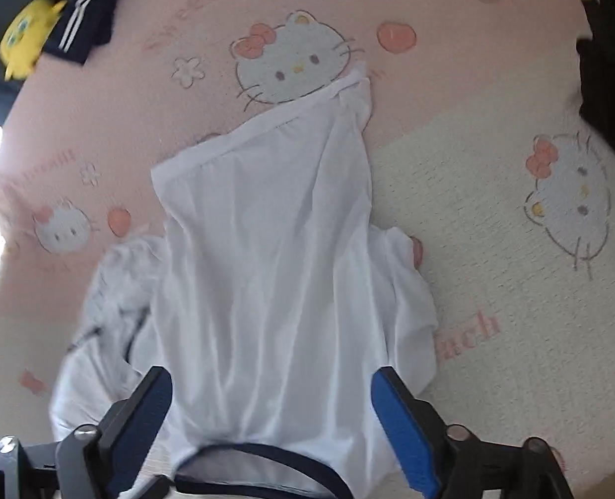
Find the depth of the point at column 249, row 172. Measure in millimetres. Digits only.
407
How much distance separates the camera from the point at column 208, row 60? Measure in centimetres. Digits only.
39.0
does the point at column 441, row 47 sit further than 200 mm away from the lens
Yes
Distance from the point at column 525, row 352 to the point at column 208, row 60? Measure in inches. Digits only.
20.7
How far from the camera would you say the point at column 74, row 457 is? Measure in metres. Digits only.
0.044
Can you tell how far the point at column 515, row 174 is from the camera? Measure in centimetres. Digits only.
24.0
